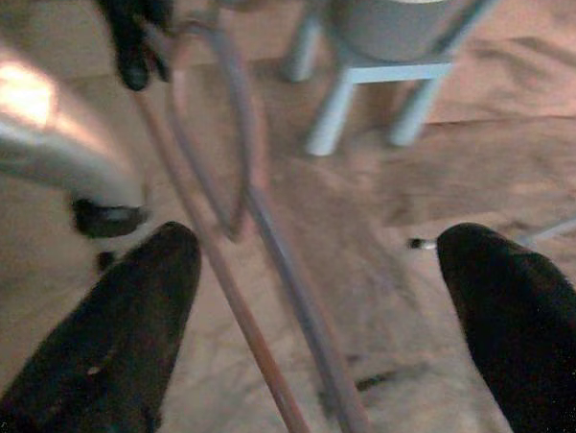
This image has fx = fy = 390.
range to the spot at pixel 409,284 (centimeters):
90.7
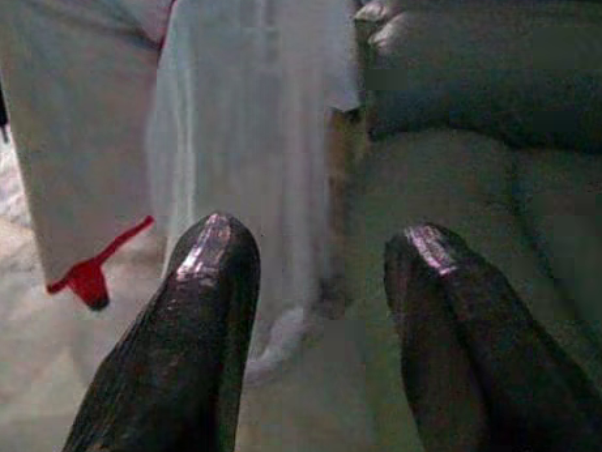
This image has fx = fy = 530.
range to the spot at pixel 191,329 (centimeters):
6.4
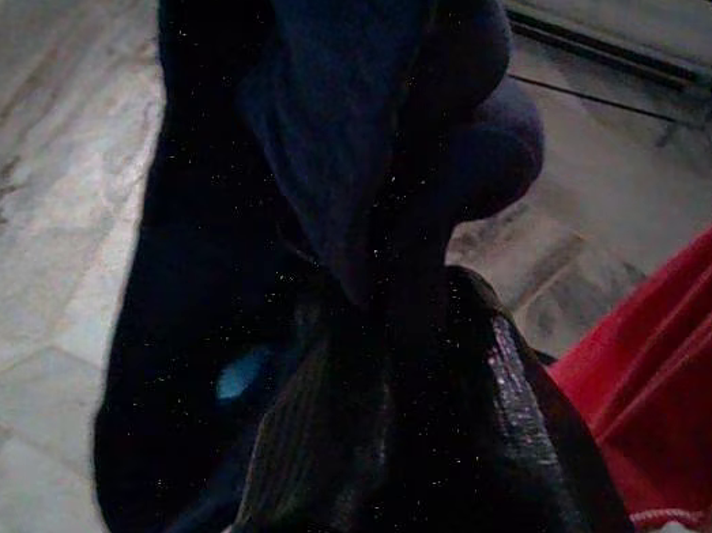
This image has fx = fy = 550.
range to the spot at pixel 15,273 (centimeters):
84.7
